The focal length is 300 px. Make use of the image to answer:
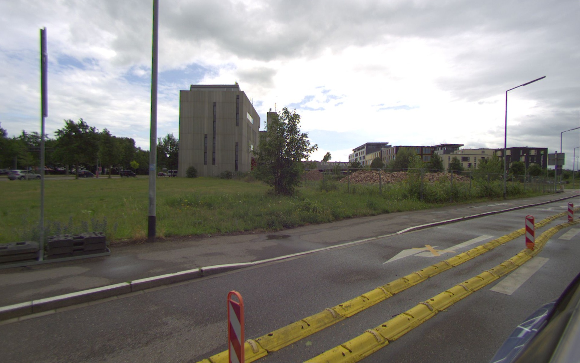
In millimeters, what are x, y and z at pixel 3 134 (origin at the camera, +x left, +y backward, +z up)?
(60951, -64763, 8970)

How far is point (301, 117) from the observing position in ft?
61.6

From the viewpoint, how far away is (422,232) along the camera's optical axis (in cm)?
865

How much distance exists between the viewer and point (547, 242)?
23.7 ft

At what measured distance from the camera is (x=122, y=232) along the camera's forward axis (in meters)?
6.58

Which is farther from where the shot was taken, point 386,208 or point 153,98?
point 386,208

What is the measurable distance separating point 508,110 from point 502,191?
620 centimetres

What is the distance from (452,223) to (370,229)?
3616 millimetres

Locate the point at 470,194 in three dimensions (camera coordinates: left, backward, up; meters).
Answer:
(-12.34, -20.08, -1.05)

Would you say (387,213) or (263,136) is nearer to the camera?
(387,213)

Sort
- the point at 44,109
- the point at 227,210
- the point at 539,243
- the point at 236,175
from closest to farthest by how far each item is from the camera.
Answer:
the point at 44,109
the point at 539,243
the point at 227,210
the point at 236,175

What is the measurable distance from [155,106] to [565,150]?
2185 inches

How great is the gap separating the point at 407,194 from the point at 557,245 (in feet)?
31.6

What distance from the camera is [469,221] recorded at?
10.8 meters

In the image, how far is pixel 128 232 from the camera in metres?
6.52

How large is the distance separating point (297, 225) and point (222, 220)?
219 centimetres

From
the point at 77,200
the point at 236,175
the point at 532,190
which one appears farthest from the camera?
the point at 236,175

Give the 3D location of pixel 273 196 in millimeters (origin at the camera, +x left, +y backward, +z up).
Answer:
(715, -16534, -985)

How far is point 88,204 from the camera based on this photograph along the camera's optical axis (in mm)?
13063

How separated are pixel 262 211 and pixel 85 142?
181 ft

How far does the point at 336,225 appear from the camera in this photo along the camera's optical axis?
369 inches

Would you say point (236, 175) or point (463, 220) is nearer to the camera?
point (463, 220)

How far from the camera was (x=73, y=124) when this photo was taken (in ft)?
171
